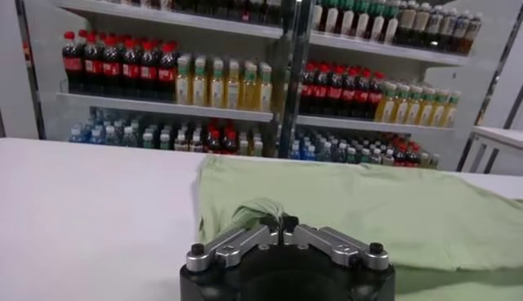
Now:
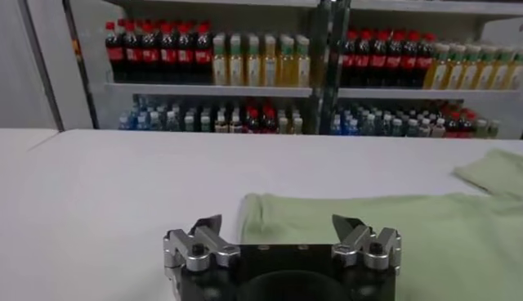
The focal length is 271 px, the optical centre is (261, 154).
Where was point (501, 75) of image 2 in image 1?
[439, 114]
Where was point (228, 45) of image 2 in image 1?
[192, 66]
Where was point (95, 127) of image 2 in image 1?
[40, 137]
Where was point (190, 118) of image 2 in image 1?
[149, 135]
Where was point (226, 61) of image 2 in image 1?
[190, 81]
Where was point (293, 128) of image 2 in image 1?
[254, 151]
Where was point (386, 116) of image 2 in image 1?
[342, 144]
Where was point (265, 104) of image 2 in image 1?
[227, 126]
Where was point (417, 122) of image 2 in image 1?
[369, 151]
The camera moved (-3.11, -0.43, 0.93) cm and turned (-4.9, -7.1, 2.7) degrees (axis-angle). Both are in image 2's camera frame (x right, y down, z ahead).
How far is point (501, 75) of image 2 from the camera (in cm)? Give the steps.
Same point in image 1: (439, 114)
Lens distortion: small
Without the rotation = (439, 114) rotated by (4.9, 7.1, -2.7) degrees = (493, 74)
Shift in x = 493 - 501 = -8 px, too small to triangulate
Depth: about 122.7 cm
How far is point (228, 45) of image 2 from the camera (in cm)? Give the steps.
Same point in image 1: (192, 66)
Lens distortion: small
Without the rotation = (192, 66) rotated by (4.9, 7.1, -2.7) degrees = (221, 45)
Shift in x = 221 - 228 = -7 px, too small to triangulate
Depth: about 119.3 cm
